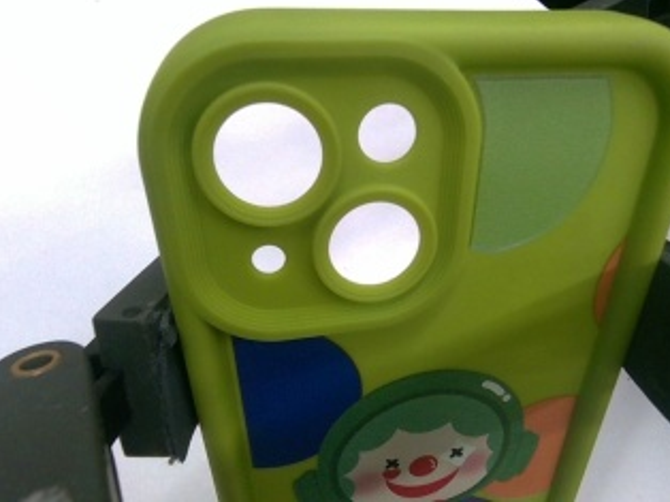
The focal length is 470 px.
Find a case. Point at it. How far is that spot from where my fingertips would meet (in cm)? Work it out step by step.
Where the fingertips would meet: pixel (408, 254), depth ≈ 11.2 cm
Case: pixel (427, 310), depth ≈ 6.7 cm
Ahead = object depth - fingertip depth = 6.7 - 11.2 = -4.5 cm
Right of the fingertips ≈ -0.1 cm
Down from the fingertips ≈ 0.7 cm
Total distance = √(ahead² + right² + down²) = √((-4.5)² + (-0.1)² + 0.7²) = 4.6 cm
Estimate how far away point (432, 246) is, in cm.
6.2
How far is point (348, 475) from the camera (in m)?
0.080
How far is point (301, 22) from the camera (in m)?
0.049
